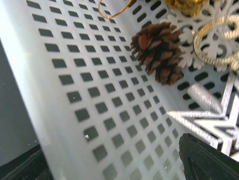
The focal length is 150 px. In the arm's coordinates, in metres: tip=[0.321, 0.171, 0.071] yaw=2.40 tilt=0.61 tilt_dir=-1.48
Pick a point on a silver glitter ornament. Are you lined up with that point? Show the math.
Silver glitter ornament: pixel (205, 120)
Spot straight below the gripper: (150, 119)
Gap right in the image ≈ 0.049 m
Gap up in the image ≈ 0.006 m
Image right, in the arm's axes = (cos(yaw), sin(yaw)) = (cos(2.40), sin(2.40)) = (-0.737, 0.675)
Image up, in the arm's axes = (-sin(yaw), cos(yaw)) = (-0.675, -0.737)
Move = gap right · image right + gap up · image up = 0.049 · (-0.737, 0.675) + 0.006 · (-0.675, -0.737) = (-0.040, 0.029) m
New position = tip + move = (0.321, 0.171) + (-0.040, 0.029) = (0.281, 0.200) m
Length of the move = √((-0.040)² + 0.029²) = 0.049 m
Lined up (within 0.02 m)? 0.049 ≥ 0.02, so no
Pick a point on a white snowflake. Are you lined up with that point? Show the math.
White snowflake: pixel (220, 41)
Spot straight below the gripper: (150, 119)
Gap right in the image ≈ 0.058 m
Gap up in the image ≈ 0.070 m
Image right, in the arm's axes = (cos(yaw), sin(yaw)) = (cos(2.40), sin(2.40)) = (-0.737, 0.675)
Image up, in the arm's axes = (-sin(yaw), cos(yaw)) = (-0.675, -0.737)
Move = gap right · image right + gap up · image up = 0.058 · (-0.737, 0.675) + 0.070 · (-0.675, -0.737) = (-0.090, -0.012) m
New position = tip + move = (0.321, 0.171) + (-0.090, -0.012) = (0.231, 0.159) m
Length of the move = √((-0.090)² + (-0.012)²) = 0.091 m
Lined up (within 0.02 m)? 0.091 ≥ 0.02, so no
